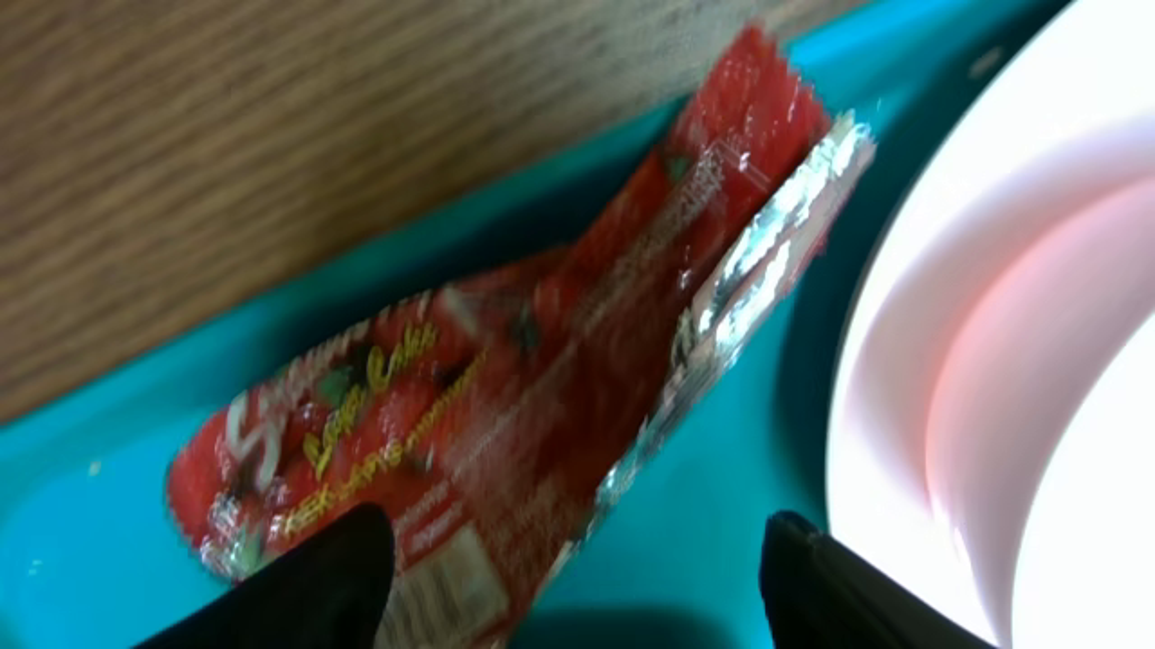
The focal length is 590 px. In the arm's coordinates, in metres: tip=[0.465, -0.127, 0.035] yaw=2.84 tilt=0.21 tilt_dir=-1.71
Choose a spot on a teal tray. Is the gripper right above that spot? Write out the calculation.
Teal tray: pixel (101, 575)
Where the gripper would land: (573, 532)
Error right in the image ≈ -0.118 m
Error up in the image ≈ -0.040 m
Image right, in the arm's axes = (cos(yaw), sin(yaw)) = (cos(2.84), sin(2.84)) = (-0.955, 0.297)
Image up, in the arm's axes = (-sin(yaw), cos(yaw)) = (-0.297, -0.955)
Move = error right × image right + error up × image up = -0.118 × (-0.955, 0.297) + (-0.040) × (-0.297, -0.955) = (0.125, 0.003) m
Target = tip + move = (0.465, -0.127) + (0.125, 0.003) = (0.590, -0.124) m
Distance to move = √(0.125² + 0.003²) = 0.125 m
Lined up (within 0.02 m)? 0.125 ≥ 0.02, so no
